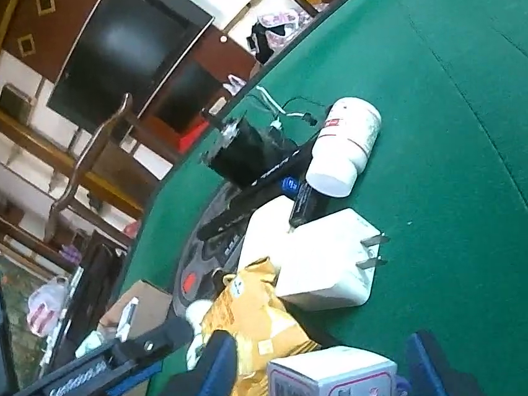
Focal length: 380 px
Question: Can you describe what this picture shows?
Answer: A tilted view of a green-covered table with a cluster of small items on it, including a white bottle, a white plug adapter, a yellow packet and a small box, with a room and furniture in the background.

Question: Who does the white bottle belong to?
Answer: I can't tell from the photo who owns it.

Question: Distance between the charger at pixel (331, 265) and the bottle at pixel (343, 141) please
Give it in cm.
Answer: approximately 8.2 centimeters

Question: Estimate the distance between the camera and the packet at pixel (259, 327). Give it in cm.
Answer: approximately 16.7 centimeters

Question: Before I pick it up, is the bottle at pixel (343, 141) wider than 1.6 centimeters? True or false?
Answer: true

